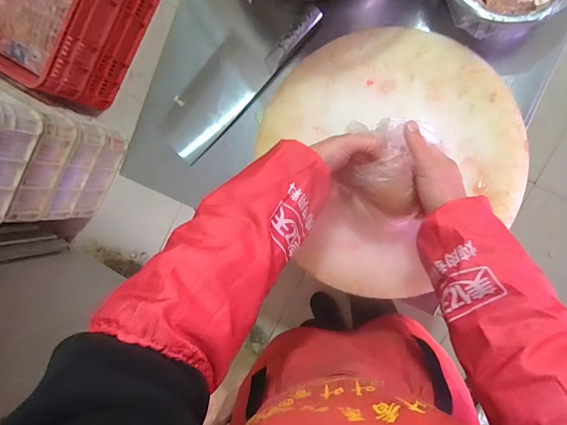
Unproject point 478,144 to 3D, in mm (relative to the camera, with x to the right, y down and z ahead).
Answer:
(293, -102, 496)

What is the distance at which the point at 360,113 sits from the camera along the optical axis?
531 millimetres

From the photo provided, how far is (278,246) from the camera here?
0.370 m

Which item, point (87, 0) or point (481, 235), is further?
point (87, 0)

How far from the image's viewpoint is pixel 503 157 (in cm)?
48.5

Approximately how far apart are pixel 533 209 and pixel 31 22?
6.555 feet

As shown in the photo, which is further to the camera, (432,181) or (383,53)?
(383,53)

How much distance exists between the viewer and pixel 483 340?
0.317 meters

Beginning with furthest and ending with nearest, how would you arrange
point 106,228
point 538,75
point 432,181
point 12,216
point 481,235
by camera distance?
point 106,228
point 12,216
point 538,75
point 432,181
point 481,235

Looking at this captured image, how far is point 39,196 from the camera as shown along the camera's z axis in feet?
4.285

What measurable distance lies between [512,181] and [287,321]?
111.6cm

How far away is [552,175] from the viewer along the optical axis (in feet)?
3.881

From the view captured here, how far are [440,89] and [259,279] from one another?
39.3 centimetres

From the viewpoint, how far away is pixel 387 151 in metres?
0.428

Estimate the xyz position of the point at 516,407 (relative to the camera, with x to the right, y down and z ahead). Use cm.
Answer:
(20.1, 16.9, 28.3)

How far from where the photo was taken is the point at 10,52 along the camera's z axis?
1459 mm

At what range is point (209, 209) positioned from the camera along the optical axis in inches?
14.11

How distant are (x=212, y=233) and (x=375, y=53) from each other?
37.9cm

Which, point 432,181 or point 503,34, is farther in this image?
point 503,34

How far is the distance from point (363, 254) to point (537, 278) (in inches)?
9.87

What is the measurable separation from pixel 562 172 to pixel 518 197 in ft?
3.201

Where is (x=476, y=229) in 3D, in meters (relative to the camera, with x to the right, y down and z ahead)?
(0.202, 0.018, 0.346)

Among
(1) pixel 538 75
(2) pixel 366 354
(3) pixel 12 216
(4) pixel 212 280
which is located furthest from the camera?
(3) pixel 12 216
